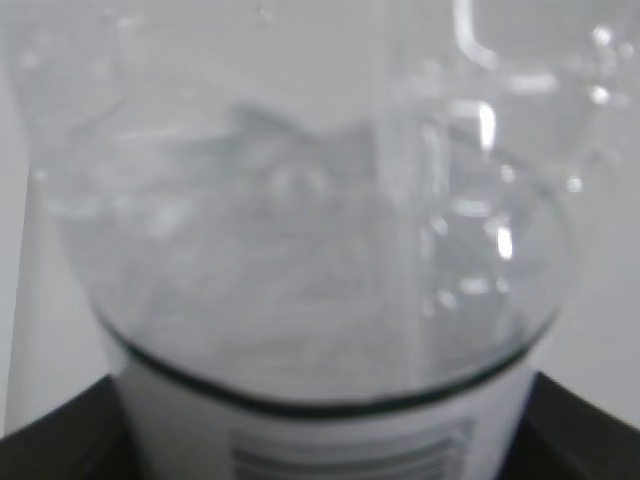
Input: depth check: pixel (x=5, y=351) vs pixel (x=593, y=362), which is farther
Output: pixel (x=5, y=351)
Input: dist pixel (x=12, y=230) to pixel (x=603, y=379)?
Output: 47.0 cm
Input: Distance from camera to pixel (x=603, y=379): does it exceed 12 cm? Write 1 for yes and 0 for no.
Output: 1
Input: Find the distance between pixel (x=65, y=335) and the camera.
Output: 41.4 cm
